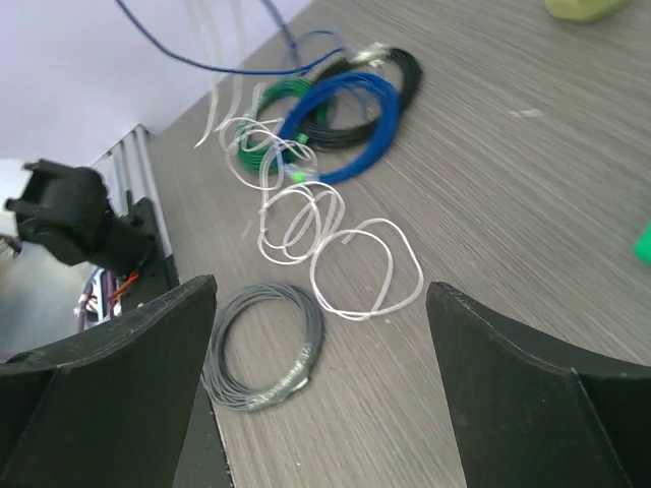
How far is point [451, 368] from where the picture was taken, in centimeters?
Looks like 12.2 centimeters.
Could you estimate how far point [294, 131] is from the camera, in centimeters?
The depth is 46.0 centimeters.
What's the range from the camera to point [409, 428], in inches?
Around 10.5 inches.
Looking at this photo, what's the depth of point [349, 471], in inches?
I'd estimate 10.7 inches.
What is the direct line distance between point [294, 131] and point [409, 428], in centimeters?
Around 33.2 centimeters, point to point.
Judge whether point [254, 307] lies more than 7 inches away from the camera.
yes
